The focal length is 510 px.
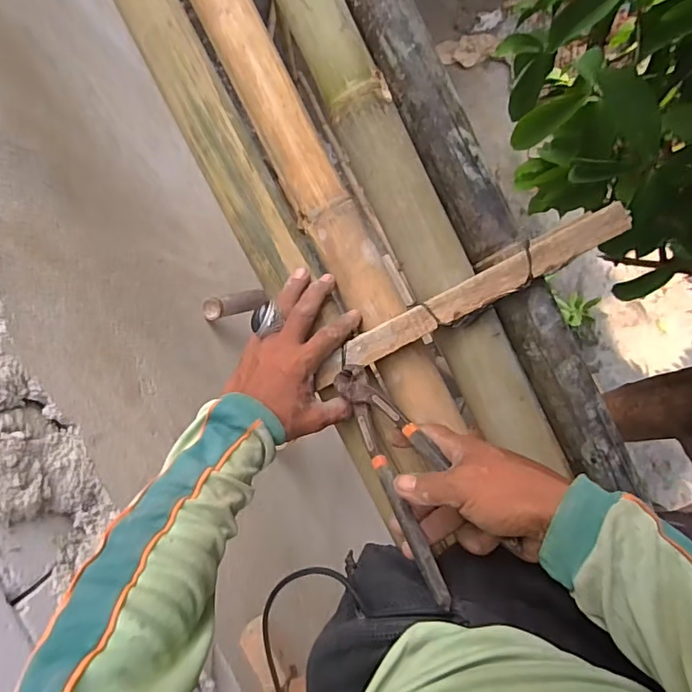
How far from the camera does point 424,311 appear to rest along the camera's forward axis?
1.651ft

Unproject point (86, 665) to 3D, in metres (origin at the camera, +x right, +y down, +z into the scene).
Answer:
(-0.136, 0.167, 0.269)

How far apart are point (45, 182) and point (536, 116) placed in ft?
3.12

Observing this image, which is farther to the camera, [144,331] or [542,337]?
[144,331]

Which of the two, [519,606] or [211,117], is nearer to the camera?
[519,606]

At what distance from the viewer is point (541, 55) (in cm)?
134.4

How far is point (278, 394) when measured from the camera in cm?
47.4

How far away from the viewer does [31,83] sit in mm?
882

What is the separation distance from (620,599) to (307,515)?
1030 millimetres

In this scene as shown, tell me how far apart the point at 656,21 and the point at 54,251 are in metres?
1.23

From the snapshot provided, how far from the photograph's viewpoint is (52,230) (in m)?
0.72

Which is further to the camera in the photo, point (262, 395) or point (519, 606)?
point (262, 395)

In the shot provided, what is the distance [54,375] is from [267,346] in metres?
0.27

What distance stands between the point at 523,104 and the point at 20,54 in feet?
3.94

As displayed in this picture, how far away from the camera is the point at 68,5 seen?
49.48 inches

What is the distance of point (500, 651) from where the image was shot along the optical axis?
33.7 cm

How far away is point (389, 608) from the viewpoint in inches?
16.85

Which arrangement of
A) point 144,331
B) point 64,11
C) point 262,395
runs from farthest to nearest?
point 64,11 → point 144,331 → point 262,395

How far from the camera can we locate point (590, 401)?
526 mm

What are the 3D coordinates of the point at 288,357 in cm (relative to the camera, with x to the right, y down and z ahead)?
(-5.4, 1.0, 48.0)

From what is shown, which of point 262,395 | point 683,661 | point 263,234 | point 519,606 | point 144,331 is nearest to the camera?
point 683,661

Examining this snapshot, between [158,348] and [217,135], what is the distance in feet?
1.46

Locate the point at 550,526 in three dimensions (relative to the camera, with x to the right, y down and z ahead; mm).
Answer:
(133, 118, 336)
